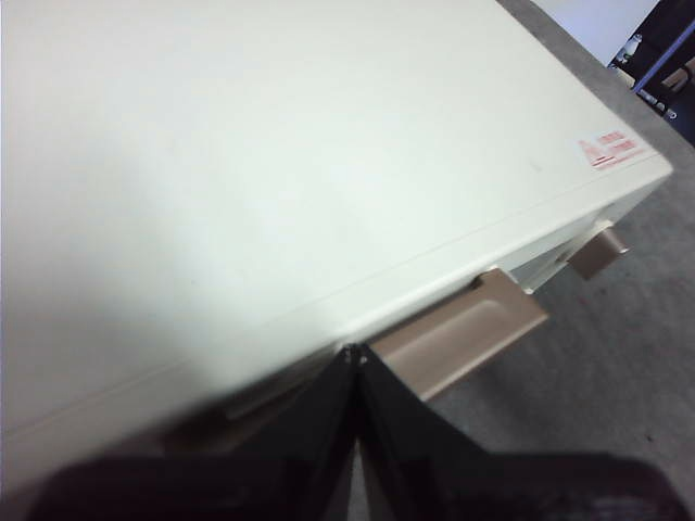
Between the point at (111,203) and the handle at (462,331), the distance is 12 centimetres.
Going straight from the point at (539,50) to the point at (497,53) covers 3 centimetres.
The point at (628,284) appears at a camera distance of 52 centimetres.
The image puts the handle at (462,331) at a depth of 17 centimetres.
The Euclidean distance from the point at (628,284) to the point at (100,26) measures 52 centimetres.
The point at (497,53) sits 26 centimetres from the camera.
The point at (251,150) is at a depth of 17 centimetres.
The point at (539,50) is more remote from the camera than the point at (111,203) by 14 centimetres.
